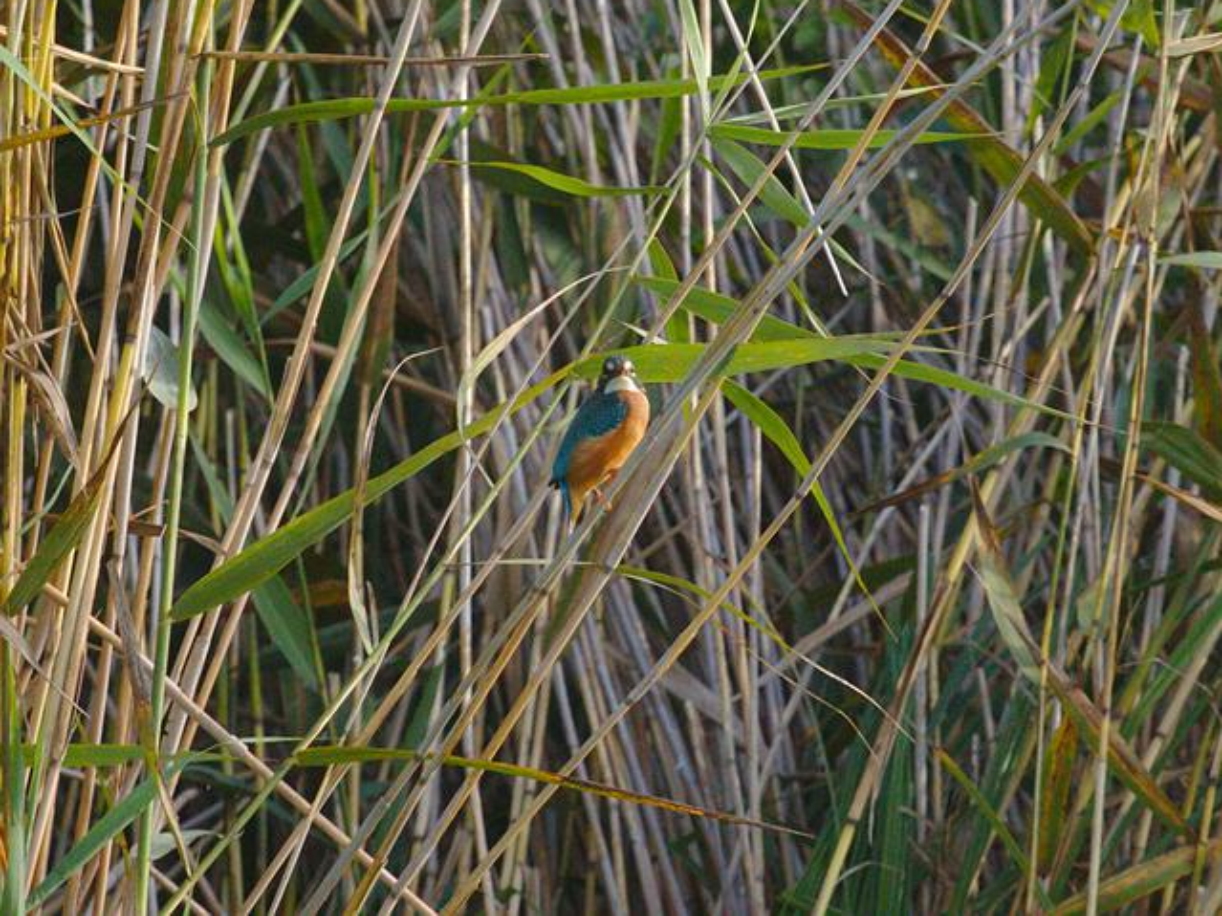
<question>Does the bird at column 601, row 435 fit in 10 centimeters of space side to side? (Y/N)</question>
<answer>Y</answer>
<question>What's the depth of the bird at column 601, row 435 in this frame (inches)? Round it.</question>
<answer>93 inches</answer>
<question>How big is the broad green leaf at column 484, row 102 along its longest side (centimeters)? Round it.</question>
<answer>47 centimeters</answer>
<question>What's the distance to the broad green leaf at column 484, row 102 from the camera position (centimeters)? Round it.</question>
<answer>211 centimeters</answer>
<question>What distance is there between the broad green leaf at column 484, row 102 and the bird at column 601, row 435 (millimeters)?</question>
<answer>371 millimeters</answer>
